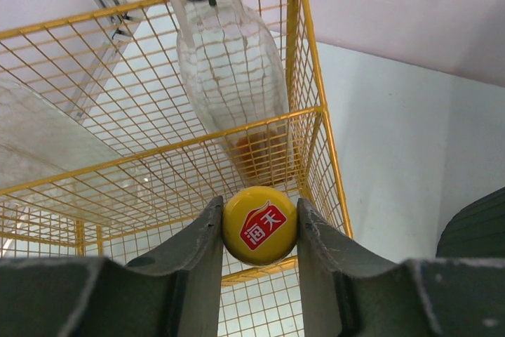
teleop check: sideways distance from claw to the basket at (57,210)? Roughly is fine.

6 inches left or so.

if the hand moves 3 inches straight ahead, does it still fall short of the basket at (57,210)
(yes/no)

no

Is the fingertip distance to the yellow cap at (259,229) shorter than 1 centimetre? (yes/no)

no

